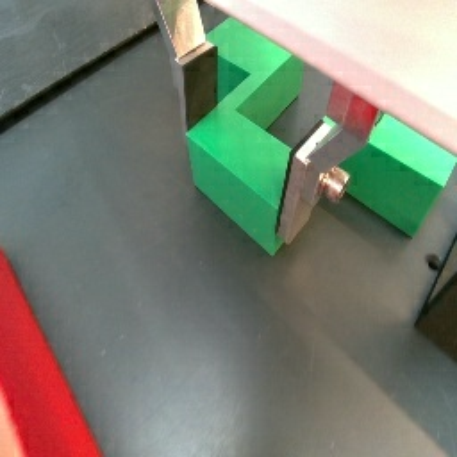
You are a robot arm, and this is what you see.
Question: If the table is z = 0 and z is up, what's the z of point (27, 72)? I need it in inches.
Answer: 0.7

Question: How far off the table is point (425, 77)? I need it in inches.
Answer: 3.5

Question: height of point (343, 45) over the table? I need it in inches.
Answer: 3.5

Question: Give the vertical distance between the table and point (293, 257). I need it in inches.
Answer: 0.0

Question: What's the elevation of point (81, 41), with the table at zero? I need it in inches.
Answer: 0.7

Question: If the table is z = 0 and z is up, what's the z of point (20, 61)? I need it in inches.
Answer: 0.9

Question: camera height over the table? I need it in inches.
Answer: 4.9

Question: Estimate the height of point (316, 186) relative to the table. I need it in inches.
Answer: 1.5

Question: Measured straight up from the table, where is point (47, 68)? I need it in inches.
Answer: 0.6

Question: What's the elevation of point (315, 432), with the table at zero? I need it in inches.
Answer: 0.0

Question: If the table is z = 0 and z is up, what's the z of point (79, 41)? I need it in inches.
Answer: 0.7

